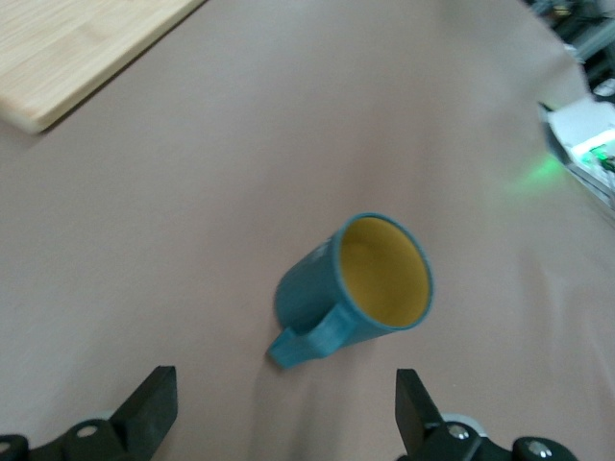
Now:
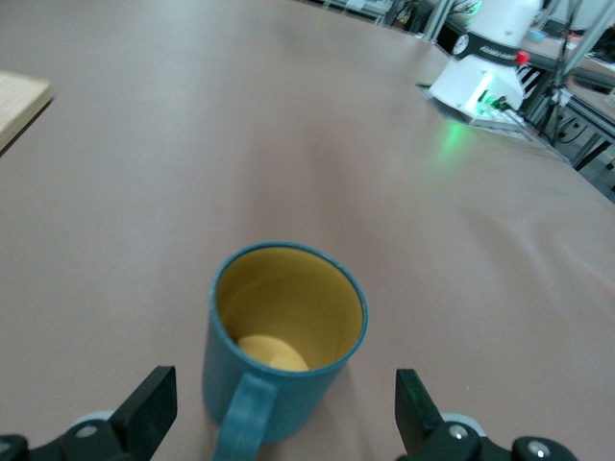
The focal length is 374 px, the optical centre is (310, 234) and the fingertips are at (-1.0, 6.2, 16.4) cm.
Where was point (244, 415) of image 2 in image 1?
[330, 333]
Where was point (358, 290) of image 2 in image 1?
[429, 284]
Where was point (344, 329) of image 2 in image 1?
[399, 306]
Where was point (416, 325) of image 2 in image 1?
[438, 321]
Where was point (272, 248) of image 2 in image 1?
[383, 221]
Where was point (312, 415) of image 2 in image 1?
[341, 351]
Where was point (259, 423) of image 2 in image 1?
[336, 343]
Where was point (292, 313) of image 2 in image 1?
[364, 271]
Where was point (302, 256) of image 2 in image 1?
[400, 237]
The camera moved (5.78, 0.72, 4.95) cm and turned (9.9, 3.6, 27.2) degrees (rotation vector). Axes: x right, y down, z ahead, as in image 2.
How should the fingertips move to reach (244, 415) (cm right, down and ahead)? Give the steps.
Same point in image 1: (330, 333)
Lens distortion: small
With the camera's turn undone = (330, 333) rotated by (-9.9, -3.6, -27.2) degrees = (369, 387)
Disparity in x = 369 − 244 = 125 px
Pixels from centre = 369 − 310 = 59 px
Depth = (focal length × move right − pixels from centre × move ahead) / disparity = (374 × 5.78 − 59 × 4.95) / 125 = (2161.72 − 292.05) / 125 = 1869.67 / 125 = 15.0 cm
Right of the camera = (x − centre x) × depth / focal length = (244 − 310) × 15.0 / 374 = -2.6 cm
Down from the camera = (y − centre y) × depth / focal length = (415 − 234) × 15.0 / 374 = 7.3 cm
Offset = (right, down, depth) − fingertips = (-2.6, 7.3, 15.0) − (-1.0, 6.2, 16.4) = (-1.6, 1.1, -1.4) cm
Between the fingers? yes
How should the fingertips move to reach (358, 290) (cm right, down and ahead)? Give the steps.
Same point in image 1: (429, 284)
Lens distortion: small
With the camera's turn undone = (429, 284) rotated by (-9.9, -3.6, -27.2) degrees = (432, 292)
Disparity in x = 432 − 358 = 74 px
Pixels from centre = 432 − 310 = 122 px
Depth = (focal length × move right − pixels from centre × move ahead) / disparity = (374 × 5.78 − 122 × 4.95) / 74 = (2161.72 − 603.9) / 74 = 1557.82 / 74 = 21.1 cm
Right of the camera = (x − centre x) × depth / focal length = (358 − 310) × 21.1 / 374 = 2.7 cm
Down from the camera = (y − centre y) × depth / focal length = (290 − 234) × 21.1 / 374 = 3.2 cm
Offset = (right, down, depth) − fingertips = (2.7, 3.2, 21.1) − (-1.0, 6.2, 16.4) = (3.7, -3.0, 4.7) cm
Between the fingers? no
